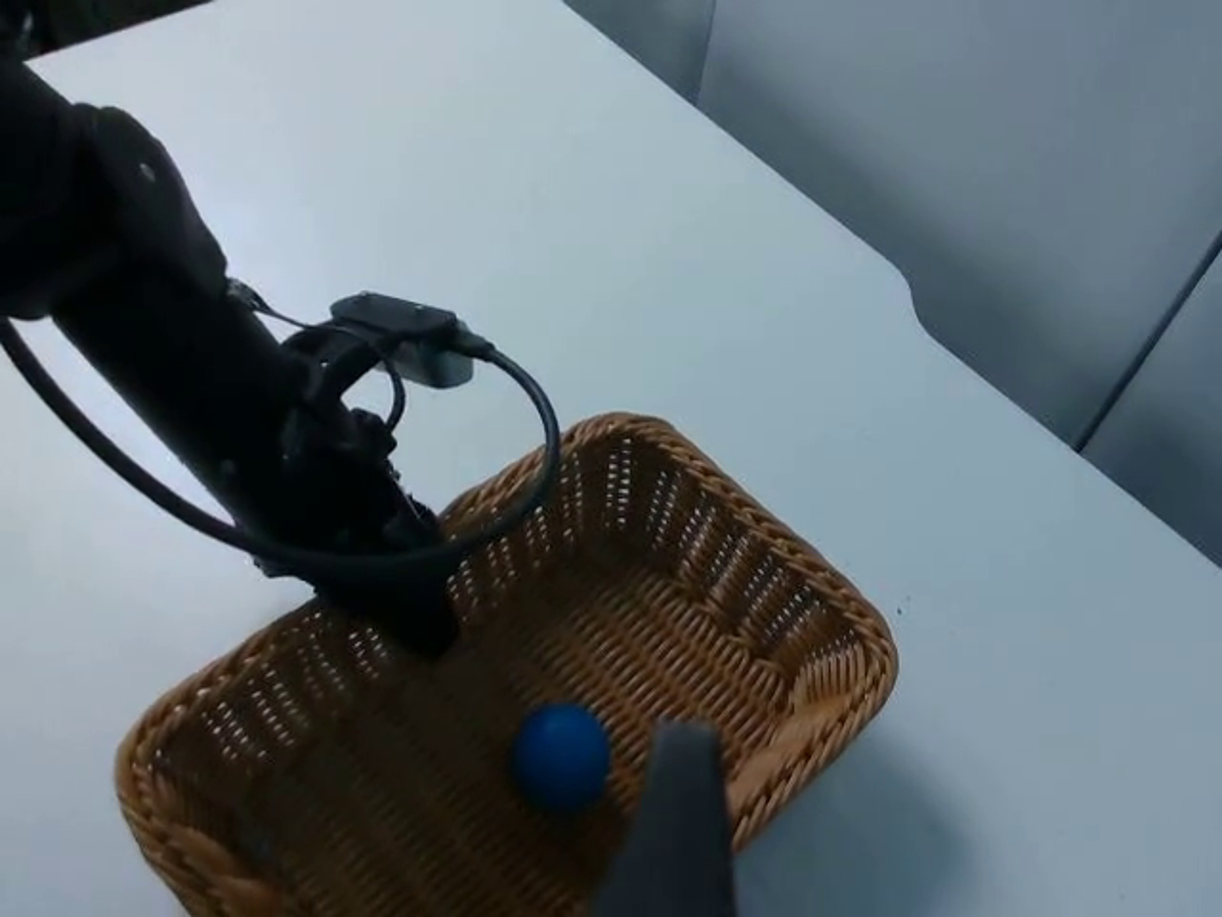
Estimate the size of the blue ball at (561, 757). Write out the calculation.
Actual size ≈ 4.4 cm
Edge pixels: (561, 705), (561, 810)
Apparent size = 810 - 705 = 105 px
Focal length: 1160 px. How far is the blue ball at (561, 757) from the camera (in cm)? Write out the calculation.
Depth = focal length × actual size / apparent size = 1160 × 4.4 / 105 = 48.6 cm
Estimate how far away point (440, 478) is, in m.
0.631
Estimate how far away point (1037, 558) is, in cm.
64.6
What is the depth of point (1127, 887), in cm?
54.0
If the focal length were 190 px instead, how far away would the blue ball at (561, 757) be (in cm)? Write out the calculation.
Depth = focal length × actual size / apparent size = 190 × 4.4 / 105 = 8.0 cm
